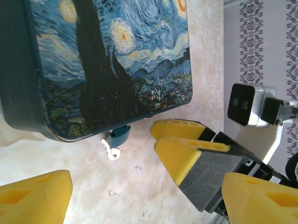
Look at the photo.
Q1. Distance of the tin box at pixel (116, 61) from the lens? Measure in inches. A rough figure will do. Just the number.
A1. 5

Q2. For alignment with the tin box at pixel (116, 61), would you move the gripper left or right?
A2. left

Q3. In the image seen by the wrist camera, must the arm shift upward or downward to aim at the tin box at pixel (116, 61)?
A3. up

